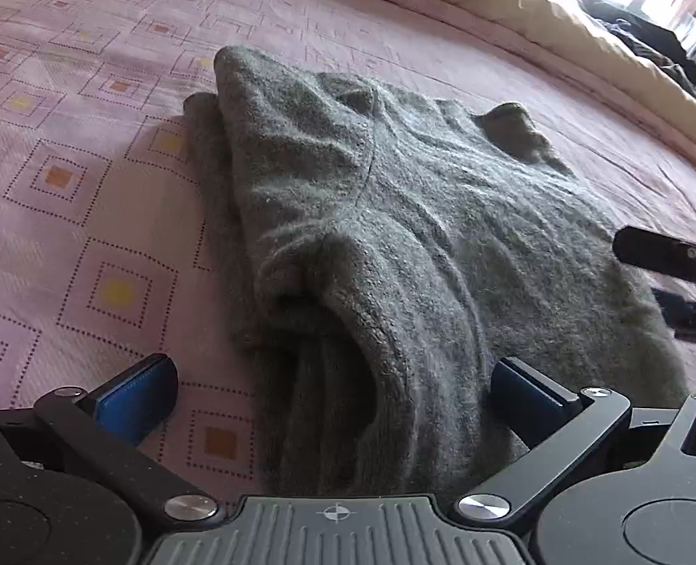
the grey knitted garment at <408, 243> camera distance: 0.15 m
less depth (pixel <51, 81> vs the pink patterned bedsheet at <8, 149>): the pink patterned bedsheet at <8, 149>
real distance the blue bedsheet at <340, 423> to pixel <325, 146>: not found
